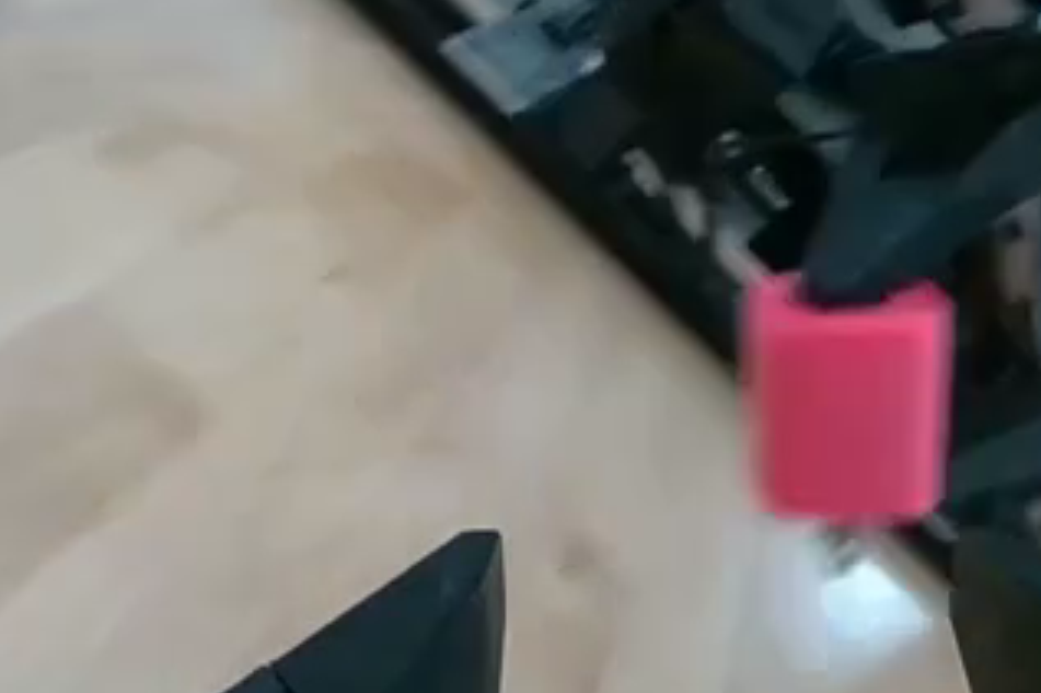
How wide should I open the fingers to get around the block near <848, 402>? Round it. 4 centimeters, roughly.
